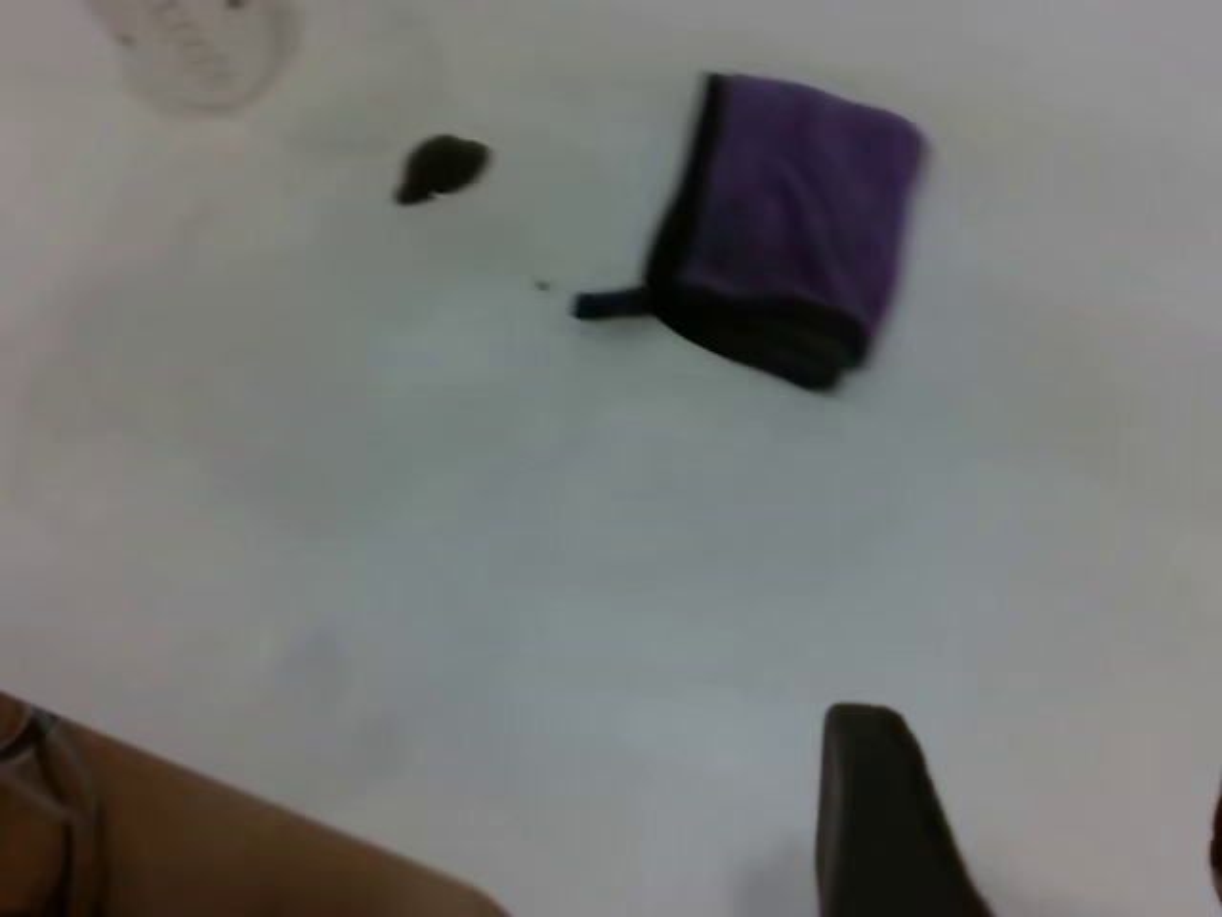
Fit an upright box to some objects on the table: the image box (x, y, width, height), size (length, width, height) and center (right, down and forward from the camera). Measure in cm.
- purple folded cloth: [575, 75, 349, 315]; [13.1, 12.0, 2.3]; [6.7, -10.2, 50.8] cm

